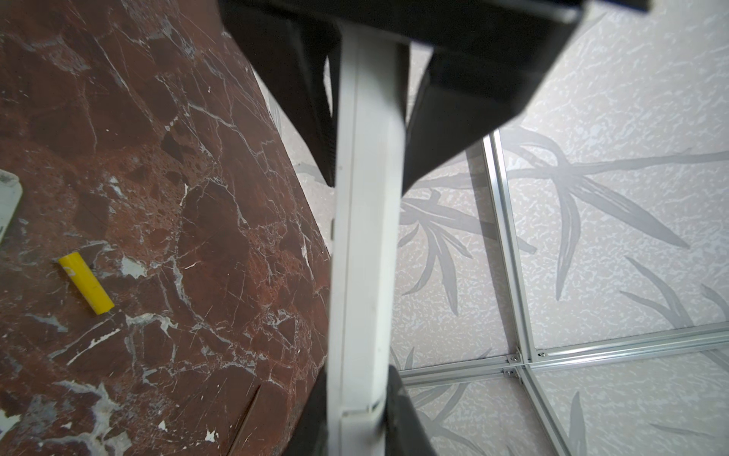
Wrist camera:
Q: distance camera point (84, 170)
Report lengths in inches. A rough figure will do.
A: 8 in
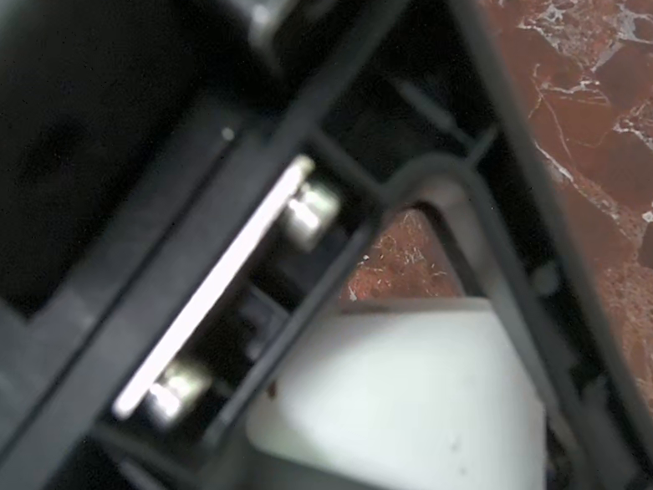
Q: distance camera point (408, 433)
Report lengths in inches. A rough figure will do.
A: 3 in
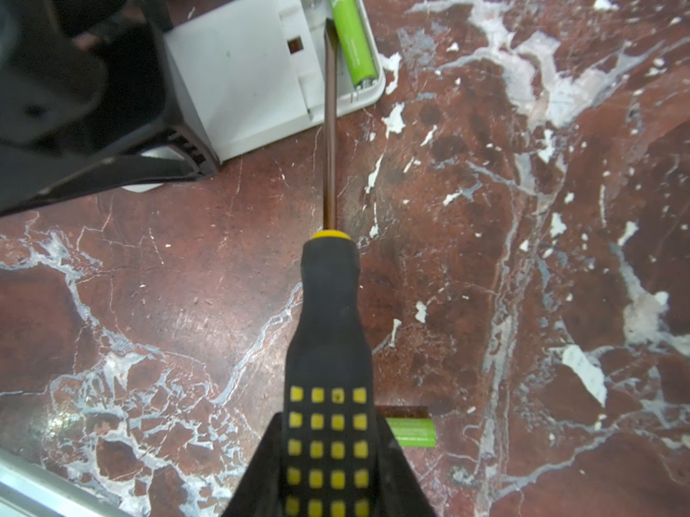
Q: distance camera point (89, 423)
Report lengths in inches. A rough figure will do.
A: 6 in
